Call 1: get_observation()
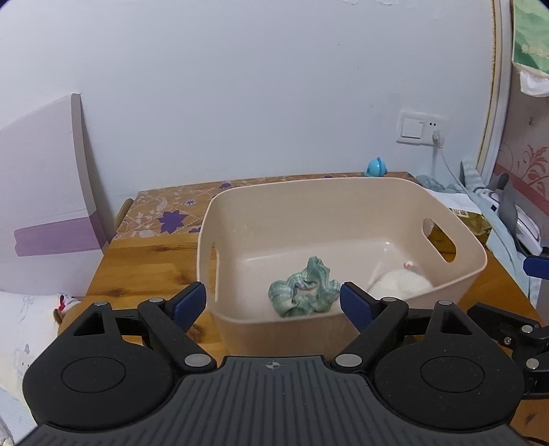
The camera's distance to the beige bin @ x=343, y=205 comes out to 0.36m.
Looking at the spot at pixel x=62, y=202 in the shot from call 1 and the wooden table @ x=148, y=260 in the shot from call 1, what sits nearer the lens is the wooden table @ x=148, y=260 in the shot from call 1.
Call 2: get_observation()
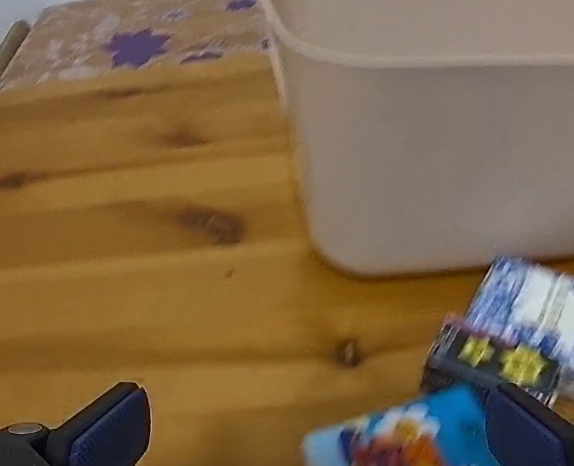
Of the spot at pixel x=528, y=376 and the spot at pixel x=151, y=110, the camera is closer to the spot at pixel x=528, y=376.
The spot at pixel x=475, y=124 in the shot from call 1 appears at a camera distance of 0.60m.
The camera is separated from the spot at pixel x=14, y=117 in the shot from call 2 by 0.45m.
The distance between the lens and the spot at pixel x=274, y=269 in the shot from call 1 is 0.37m.
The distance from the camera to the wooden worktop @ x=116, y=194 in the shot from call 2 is 0.36m.
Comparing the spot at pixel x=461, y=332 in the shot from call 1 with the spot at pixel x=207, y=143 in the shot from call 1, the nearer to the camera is the spot at pixel x=461, y=332 in the shot from call 1.
